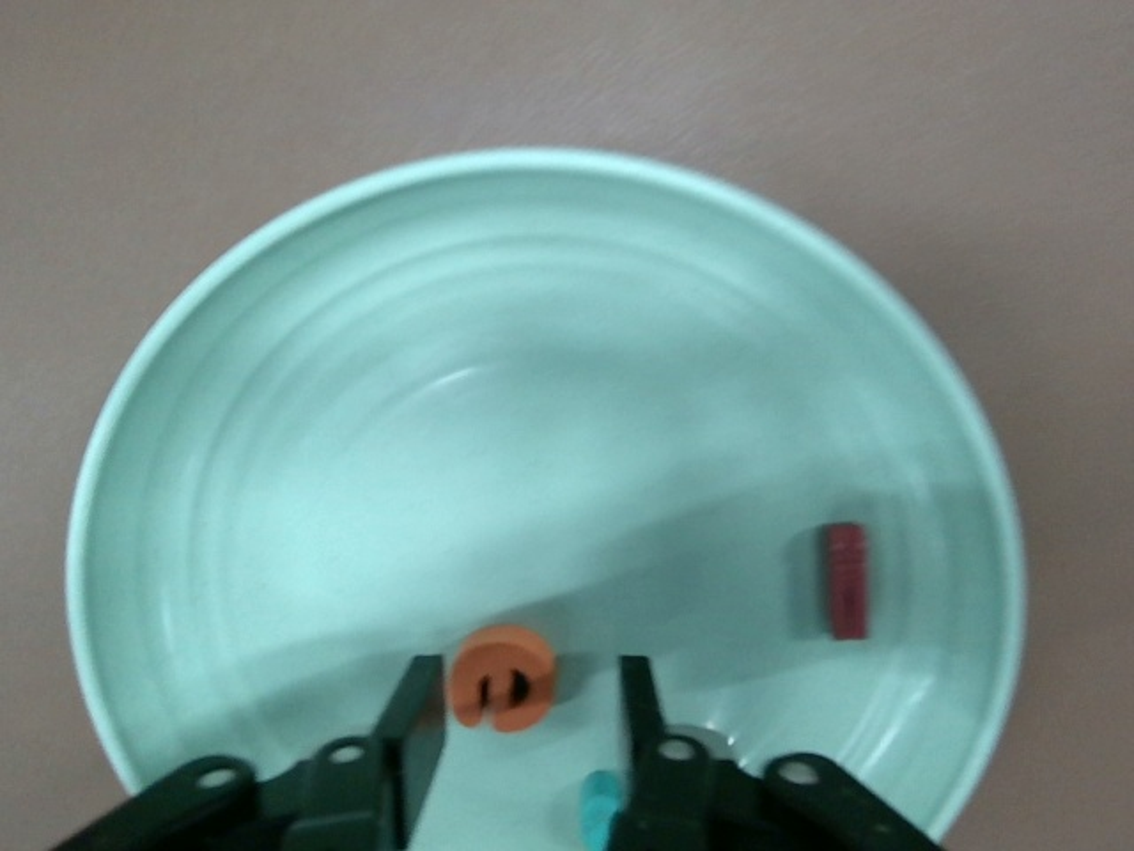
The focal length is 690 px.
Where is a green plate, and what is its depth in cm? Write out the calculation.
Pixel: (213, 587)
Opposite edges: (73, 500), (1014, 500)
Size in pixels = 1014 - 73 = 941 px
Actual size ≈ 18.8 cm
Distance = focal length · actual size / size in pixels = 690 · 18.8 / 941 = 13.8 cm
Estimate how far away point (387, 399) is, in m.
0.15
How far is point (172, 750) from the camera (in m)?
0.15
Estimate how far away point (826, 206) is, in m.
0.15
